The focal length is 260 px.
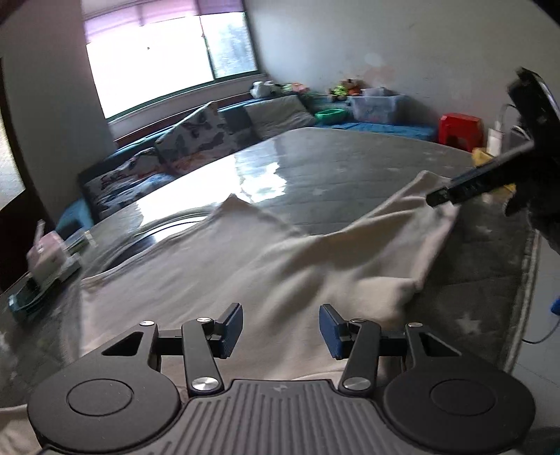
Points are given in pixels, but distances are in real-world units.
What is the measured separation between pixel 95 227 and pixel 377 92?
2.204 meters

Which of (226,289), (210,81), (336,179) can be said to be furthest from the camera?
(210,81)

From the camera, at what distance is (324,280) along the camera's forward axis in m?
0.222

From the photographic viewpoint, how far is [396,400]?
0.166ft

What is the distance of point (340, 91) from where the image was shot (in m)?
2.174

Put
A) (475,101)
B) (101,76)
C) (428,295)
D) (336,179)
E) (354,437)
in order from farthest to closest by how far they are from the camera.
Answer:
1. (101,76)
2. (475,101)
3. (336,179)
4. (428,295)
5. (354,437)

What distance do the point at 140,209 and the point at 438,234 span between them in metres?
0.543

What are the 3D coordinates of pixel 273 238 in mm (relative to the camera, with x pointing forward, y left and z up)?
(296, 9, 10)

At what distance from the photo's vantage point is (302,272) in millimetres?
237

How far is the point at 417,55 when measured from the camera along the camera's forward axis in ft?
4.825

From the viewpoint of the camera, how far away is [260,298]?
225mm

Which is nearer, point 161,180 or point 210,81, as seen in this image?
point 161,180

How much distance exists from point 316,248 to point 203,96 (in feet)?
9.728

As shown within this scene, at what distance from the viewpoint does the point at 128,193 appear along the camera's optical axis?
1.515 metres

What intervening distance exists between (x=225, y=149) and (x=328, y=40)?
1.590 m

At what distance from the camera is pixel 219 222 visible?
1.186 feet

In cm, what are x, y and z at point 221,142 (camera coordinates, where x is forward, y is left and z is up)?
(196.8, 49.3, 85.2)

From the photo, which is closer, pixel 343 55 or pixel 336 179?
pixel 336 179

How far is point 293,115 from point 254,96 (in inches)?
22.91

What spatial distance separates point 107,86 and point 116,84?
10.2 centimetres

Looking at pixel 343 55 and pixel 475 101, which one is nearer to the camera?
pixel 475 101

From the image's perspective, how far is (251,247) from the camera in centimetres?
29.4

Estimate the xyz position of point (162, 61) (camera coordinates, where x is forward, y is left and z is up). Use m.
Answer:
(2.139, 1.336, 2.071)
